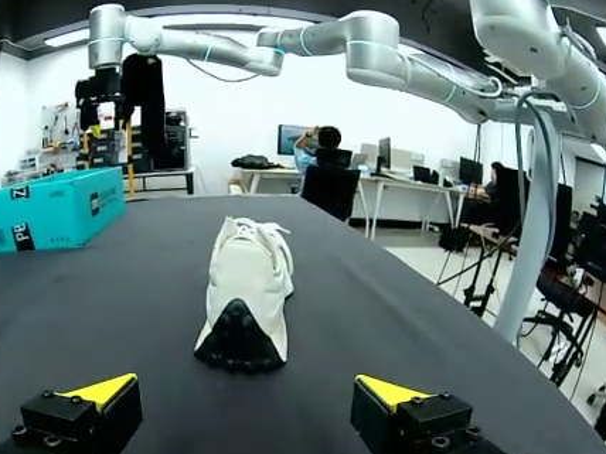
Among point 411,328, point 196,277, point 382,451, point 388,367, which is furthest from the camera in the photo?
point 196,277

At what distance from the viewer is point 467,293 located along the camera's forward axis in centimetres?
122.0

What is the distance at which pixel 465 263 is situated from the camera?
3076 millimetres

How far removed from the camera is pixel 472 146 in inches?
169.86

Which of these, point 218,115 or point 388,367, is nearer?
point 388,367

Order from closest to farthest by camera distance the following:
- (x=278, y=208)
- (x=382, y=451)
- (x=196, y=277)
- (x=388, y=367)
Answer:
(x=382, y=451)
(x=388, y=367)
(x=196, y=277)
(x=278, y=208)

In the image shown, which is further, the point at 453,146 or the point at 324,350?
the point at 453,146

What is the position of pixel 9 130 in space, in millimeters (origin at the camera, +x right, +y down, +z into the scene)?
(-3338, -1358, 2115)

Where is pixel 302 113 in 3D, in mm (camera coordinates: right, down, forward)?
(33, -1379, 3470)

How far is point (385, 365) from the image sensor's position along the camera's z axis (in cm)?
28.3

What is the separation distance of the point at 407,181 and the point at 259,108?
1.909 m

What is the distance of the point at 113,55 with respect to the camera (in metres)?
0.574

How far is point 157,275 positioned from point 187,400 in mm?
276

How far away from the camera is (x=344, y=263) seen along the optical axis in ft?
1.821

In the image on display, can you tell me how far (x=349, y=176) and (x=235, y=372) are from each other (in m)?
2.249

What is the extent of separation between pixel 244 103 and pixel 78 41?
238.5 cm

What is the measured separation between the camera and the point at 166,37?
667 millimetres

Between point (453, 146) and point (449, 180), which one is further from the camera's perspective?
point (453, 146)

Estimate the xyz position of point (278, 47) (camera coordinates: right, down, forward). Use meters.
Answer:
(-0.050, -0.561, 0.808)

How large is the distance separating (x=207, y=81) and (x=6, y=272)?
3.266 meters

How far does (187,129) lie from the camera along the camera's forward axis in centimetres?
275.4

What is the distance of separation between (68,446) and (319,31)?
85.0cm

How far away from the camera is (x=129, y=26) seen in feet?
1.860
